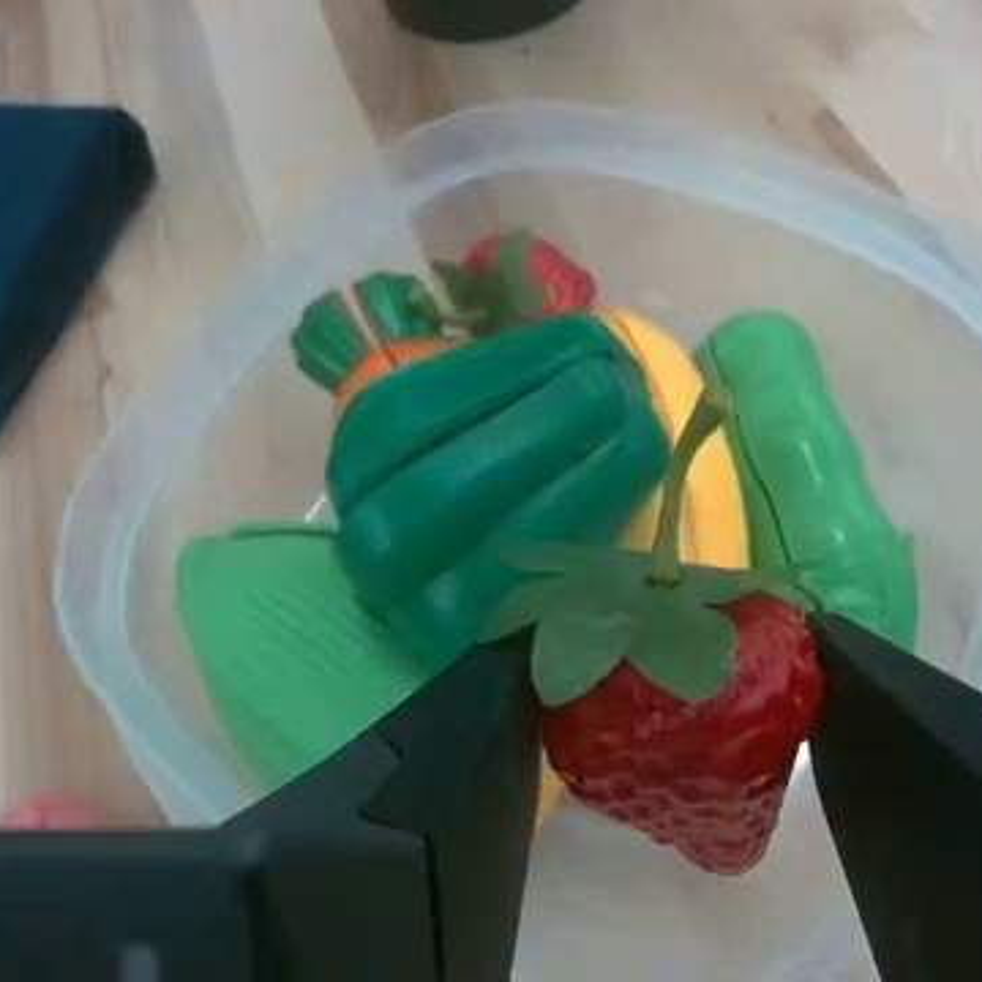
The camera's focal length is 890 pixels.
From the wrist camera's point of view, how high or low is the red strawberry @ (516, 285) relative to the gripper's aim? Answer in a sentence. The red strawberry @ (516, 285) is 0.029 m up.
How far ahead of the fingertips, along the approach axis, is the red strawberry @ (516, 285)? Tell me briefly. The red strawberry @ (516, 285): 0.117 m.
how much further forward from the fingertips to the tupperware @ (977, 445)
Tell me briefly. Still 0.102 m.
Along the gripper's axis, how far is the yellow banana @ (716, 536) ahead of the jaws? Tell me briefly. 0.054 m in the pointing direction.
